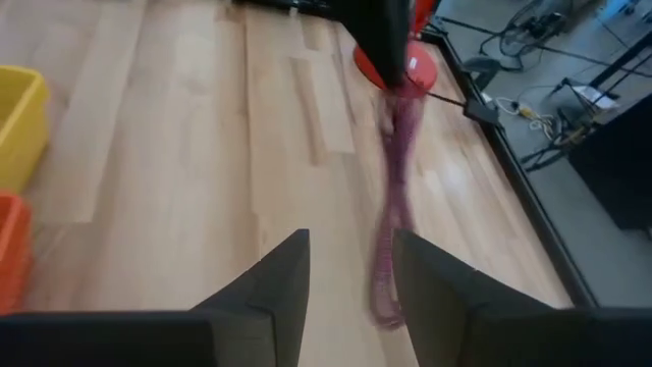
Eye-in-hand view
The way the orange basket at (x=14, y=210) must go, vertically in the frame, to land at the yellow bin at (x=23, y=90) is up.
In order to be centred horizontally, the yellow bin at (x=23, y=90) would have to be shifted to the right.
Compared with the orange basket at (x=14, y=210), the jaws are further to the right in the image.
